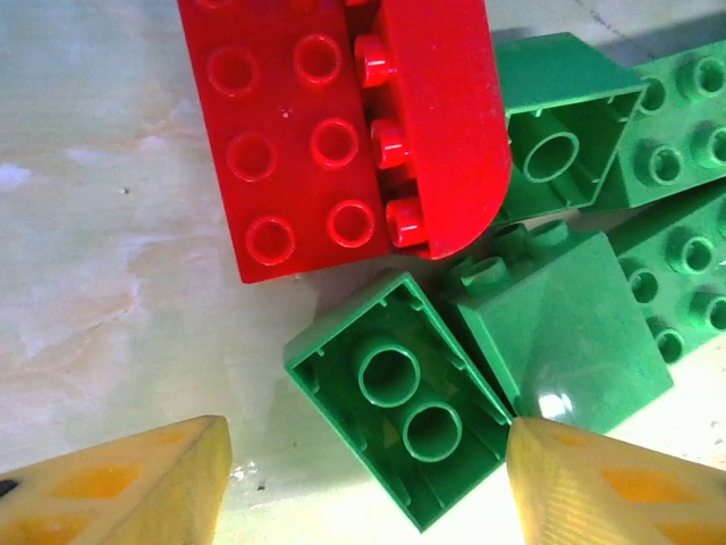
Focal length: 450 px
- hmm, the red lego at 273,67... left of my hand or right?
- Should be left.
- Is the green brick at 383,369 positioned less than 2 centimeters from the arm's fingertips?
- Yep
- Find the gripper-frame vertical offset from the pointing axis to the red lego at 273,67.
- You'd move 6.5 centimeters up.
